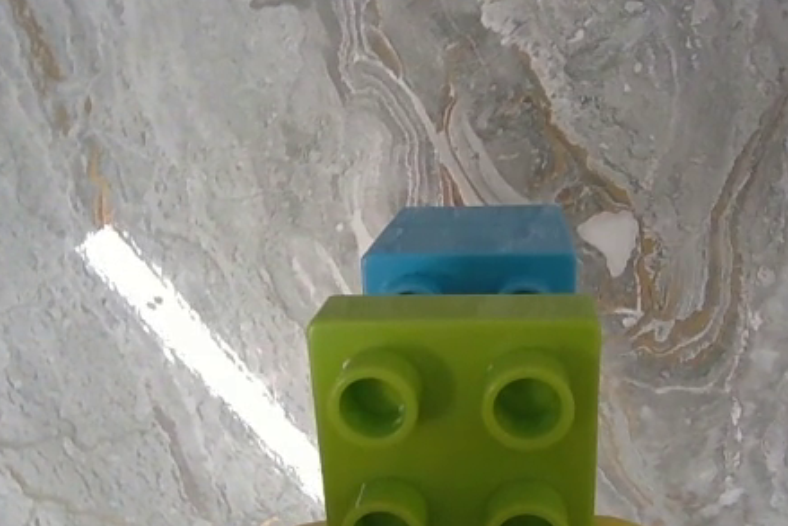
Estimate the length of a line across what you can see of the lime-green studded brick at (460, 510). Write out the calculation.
Actual size ~ 3.1 cm
Edge pixels: (327, 510), (591, 510)
Size in pixels = 591 - 327 = 264 px
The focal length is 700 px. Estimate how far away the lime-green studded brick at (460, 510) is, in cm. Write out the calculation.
Depth = focal length * actual size / size in pixels = 700 * 3.1 / 264 = 8.2 cm
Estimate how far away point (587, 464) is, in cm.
8.0
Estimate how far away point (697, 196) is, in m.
0.228
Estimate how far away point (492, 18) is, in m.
0.216
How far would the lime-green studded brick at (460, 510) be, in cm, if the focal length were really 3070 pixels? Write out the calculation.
Depth = focal length * actual size / size in pixels = 3070 * 3.1 / 264 = 36.0 cm
